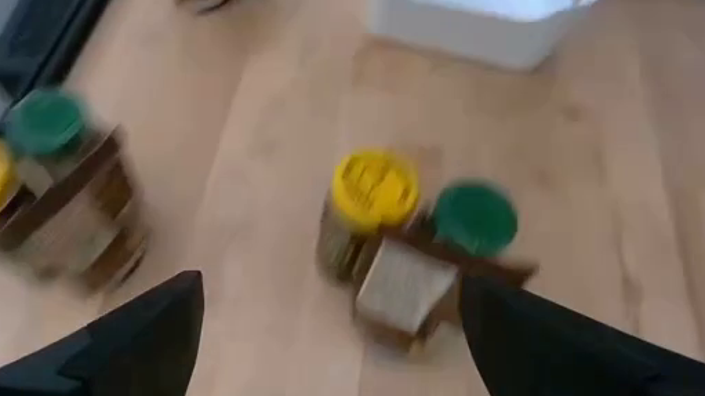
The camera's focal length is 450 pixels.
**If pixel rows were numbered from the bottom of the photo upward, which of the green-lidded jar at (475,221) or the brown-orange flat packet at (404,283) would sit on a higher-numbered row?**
the green-lidded jar

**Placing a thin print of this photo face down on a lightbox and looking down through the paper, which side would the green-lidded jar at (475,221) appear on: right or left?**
left

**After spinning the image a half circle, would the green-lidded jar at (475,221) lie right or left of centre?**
left

